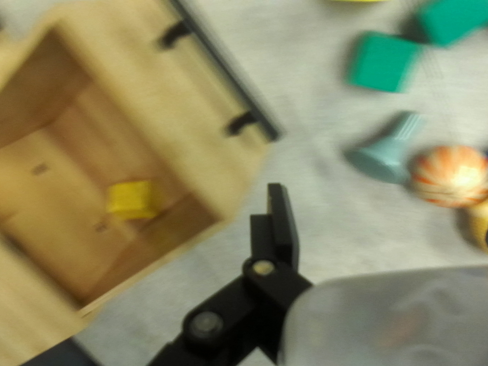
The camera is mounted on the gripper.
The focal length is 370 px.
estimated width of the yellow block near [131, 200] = 5.3 centimetres.
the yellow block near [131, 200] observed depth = 36.9 centimetres.
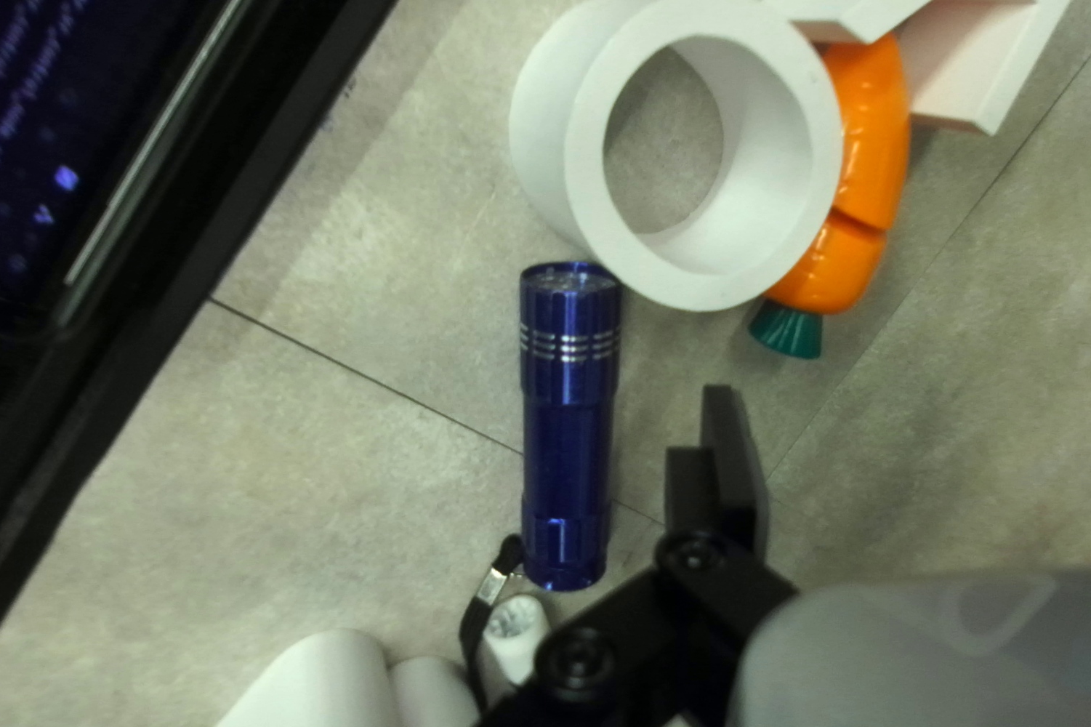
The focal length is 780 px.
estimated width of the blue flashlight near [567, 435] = 2.2 centimetres.
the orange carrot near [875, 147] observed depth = 18.6 centimetres.
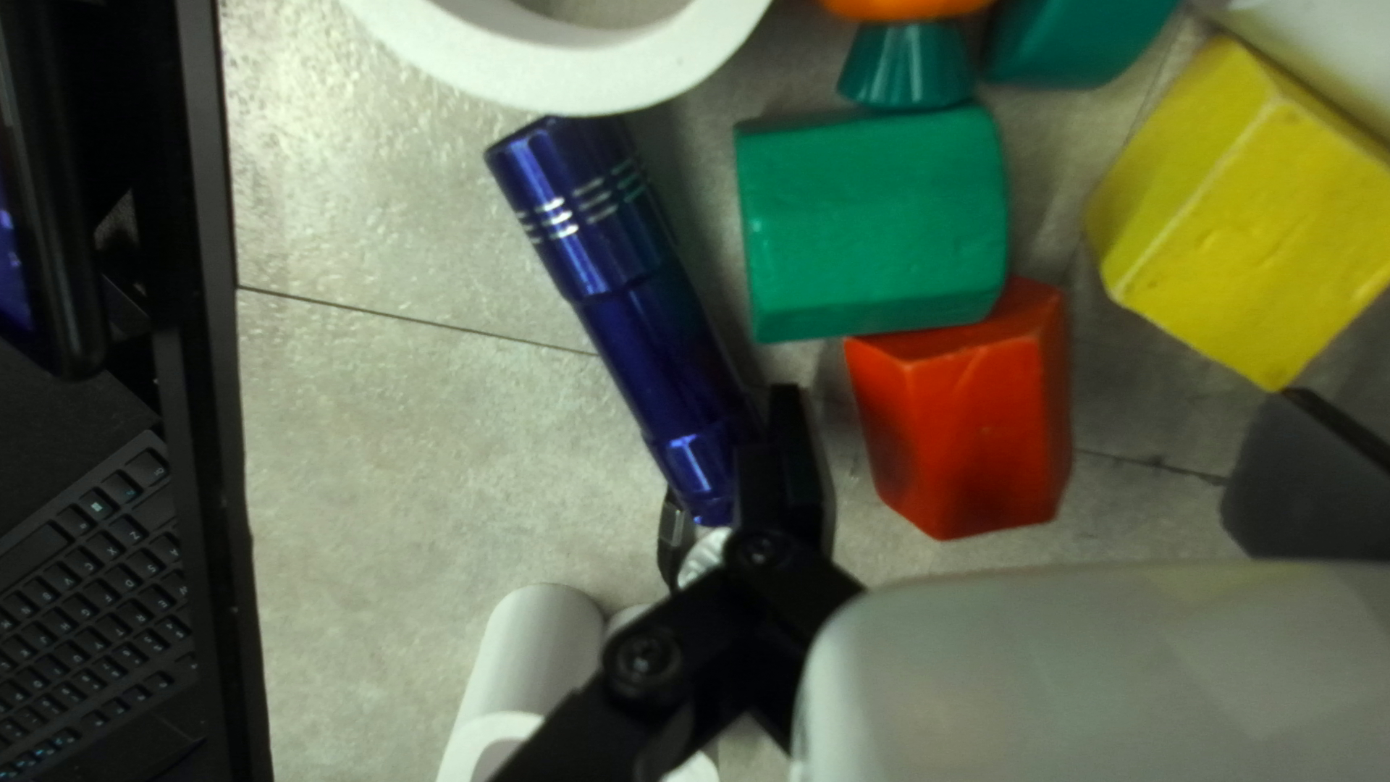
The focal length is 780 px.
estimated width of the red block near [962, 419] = 3.8 centimetres.
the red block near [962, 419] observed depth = 13.7 centimetres.
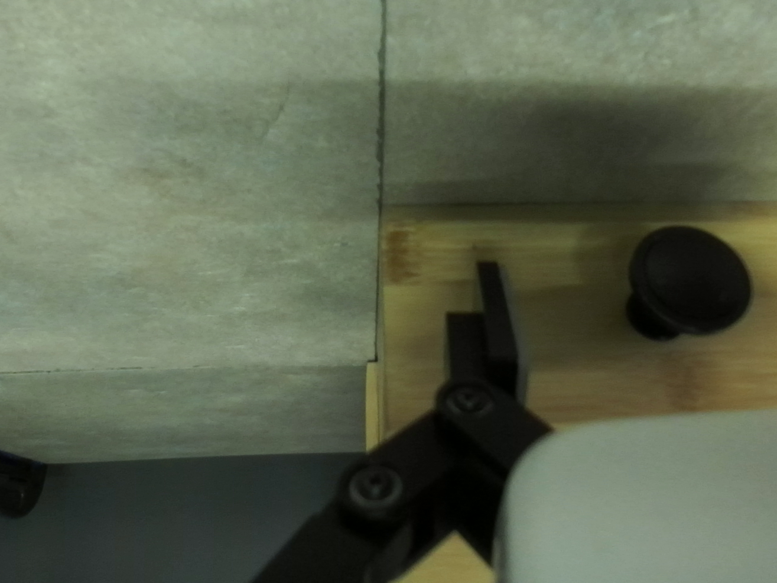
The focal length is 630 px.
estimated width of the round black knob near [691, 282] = 3.1 centimetres.
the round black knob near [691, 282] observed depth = 15.9 centimetres.
